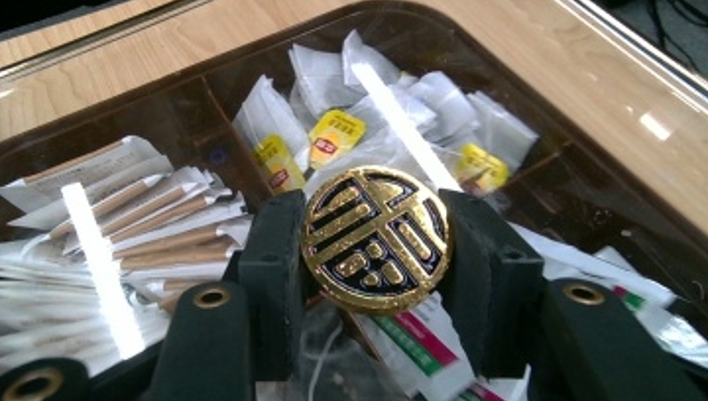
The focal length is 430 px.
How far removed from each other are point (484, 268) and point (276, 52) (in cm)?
17.8

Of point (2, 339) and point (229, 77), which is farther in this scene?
point (229, 77)

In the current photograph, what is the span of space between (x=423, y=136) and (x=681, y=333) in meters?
0.126

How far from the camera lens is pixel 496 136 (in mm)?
212

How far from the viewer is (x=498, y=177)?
201 mm

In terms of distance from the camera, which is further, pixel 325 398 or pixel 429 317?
pixel 429 317

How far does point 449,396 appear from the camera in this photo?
0.142m

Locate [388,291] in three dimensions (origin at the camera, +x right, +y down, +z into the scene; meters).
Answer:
(0.007, 0.019, 0.088)

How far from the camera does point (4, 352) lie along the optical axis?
14.2 centimetres

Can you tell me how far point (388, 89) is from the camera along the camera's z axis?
22.1cm

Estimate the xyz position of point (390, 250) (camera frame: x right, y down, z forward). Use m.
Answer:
(0.008, 0.011, 0.092)

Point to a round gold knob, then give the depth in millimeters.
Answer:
(374,238), 93 millimeters

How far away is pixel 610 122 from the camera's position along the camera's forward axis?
27.6 cm

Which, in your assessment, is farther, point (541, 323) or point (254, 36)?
point (254, 36)

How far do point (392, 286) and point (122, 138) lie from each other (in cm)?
16.8

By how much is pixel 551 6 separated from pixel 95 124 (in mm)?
328

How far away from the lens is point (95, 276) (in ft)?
0.529

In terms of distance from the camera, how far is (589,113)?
0.918ft
